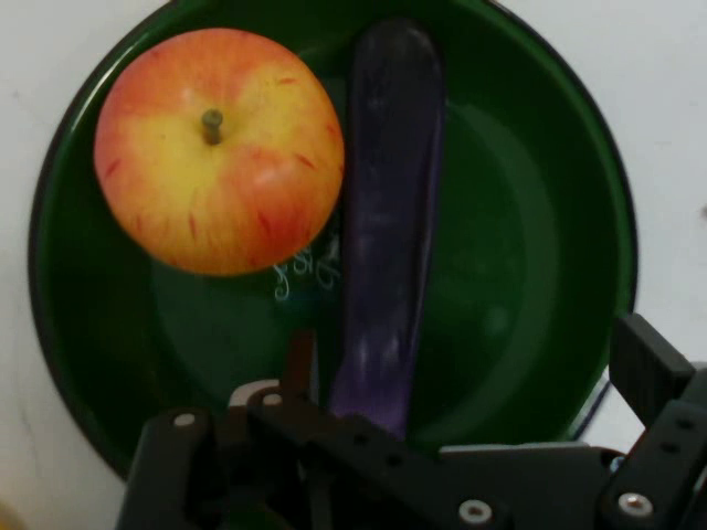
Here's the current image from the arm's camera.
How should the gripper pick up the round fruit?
Gently, around its sides
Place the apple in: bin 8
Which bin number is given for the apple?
The apple should go in bin 8.
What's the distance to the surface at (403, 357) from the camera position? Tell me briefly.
The surface at (403, 357) appears at a camera distance of 23cm.
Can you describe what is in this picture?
A red and yellow apple and a long dark purple eggplant lie in a green dish on a white surface, with black gripper parts in the foreground.
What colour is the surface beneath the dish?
White
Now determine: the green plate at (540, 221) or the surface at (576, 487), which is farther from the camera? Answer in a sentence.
Of the green plate at (540, 221) and the surface at (576, 487), the more remote from the camera is the green plate at (540, 221).
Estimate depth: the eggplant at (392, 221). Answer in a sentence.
Relative to the camera, the eggplant at (392, 221) sits at a depth of 24cm.
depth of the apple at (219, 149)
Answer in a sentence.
Relative to the camera, the apple at (219, 149) sits at a depth of 21cm.
